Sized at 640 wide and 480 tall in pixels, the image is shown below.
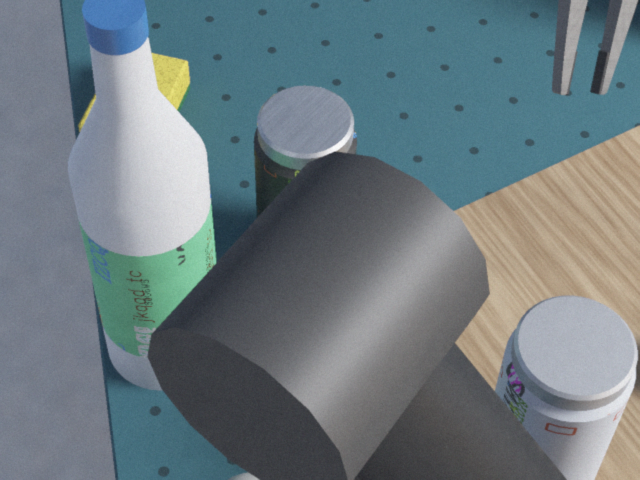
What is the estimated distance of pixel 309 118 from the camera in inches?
31.00

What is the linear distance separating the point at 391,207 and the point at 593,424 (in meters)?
0.341

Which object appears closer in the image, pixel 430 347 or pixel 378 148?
pixel 430 347

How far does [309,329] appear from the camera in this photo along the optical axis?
357 millimetres

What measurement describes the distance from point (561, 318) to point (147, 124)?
0.242m

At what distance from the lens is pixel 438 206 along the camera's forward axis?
387 millimetres

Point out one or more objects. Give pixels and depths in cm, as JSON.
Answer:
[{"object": "jar", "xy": [569, 379], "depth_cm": 66.9}]

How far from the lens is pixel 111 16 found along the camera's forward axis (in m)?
0.610

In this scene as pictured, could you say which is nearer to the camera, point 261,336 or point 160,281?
point 261,336

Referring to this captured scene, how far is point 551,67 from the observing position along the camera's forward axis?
101.0cm

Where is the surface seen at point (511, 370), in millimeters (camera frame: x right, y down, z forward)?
(103, 70, 692)

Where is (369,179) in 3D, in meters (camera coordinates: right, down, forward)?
(0.015, -0.018, 0.388)

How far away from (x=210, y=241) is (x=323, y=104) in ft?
0.379

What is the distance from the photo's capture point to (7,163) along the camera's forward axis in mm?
1718

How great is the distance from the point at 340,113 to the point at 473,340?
18.3 centimetres

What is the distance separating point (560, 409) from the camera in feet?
2.219

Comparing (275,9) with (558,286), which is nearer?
(558,286)

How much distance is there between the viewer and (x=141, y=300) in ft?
2.457
